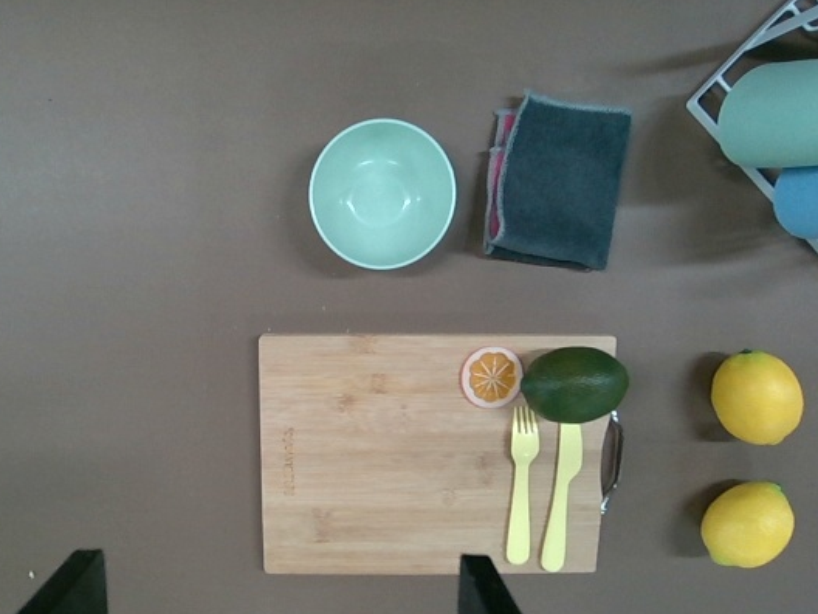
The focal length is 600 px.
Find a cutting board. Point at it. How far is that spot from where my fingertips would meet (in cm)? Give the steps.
Where the fingertips would meet: at (288, 568), depth: about 16.4 cm
Cutting board: at (388, 475), depth: about 57.7 cm
Ahead = object depth - fingertip depth = 57.7 - 16.4 = 41.3 cm
Right of the fingertips: about 6.9 cm
Down from the fingertips: about 6.1 cm
Straight-line distance = sqrt(ahead^2 + right^2 + down^2) = sqrt(41.3^2 + 6.9^2 + 6.1^2) = 42.3 cm
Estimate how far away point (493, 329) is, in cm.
56.4
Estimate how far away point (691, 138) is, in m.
0.533
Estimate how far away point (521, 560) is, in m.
0.586
